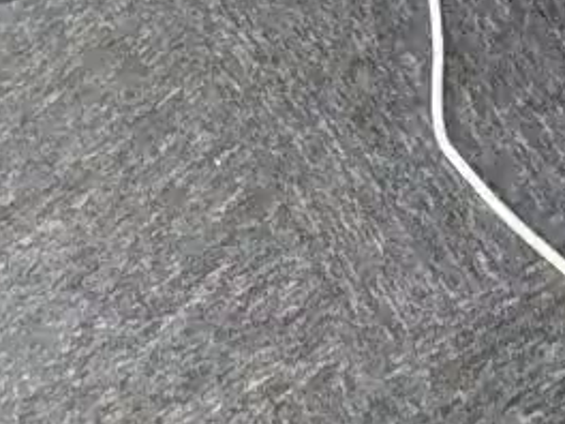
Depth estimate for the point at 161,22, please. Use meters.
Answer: approximately 0.825 m
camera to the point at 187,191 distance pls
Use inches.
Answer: approximately 30.9 in
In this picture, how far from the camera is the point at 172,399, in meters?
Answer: approximately 0.755 m
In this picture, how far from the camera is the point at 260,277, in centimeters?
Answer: approximately 74.0 cm
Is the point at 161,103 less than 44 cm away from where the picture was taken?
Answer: no
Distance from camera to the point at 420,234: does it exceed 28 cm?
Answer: yes
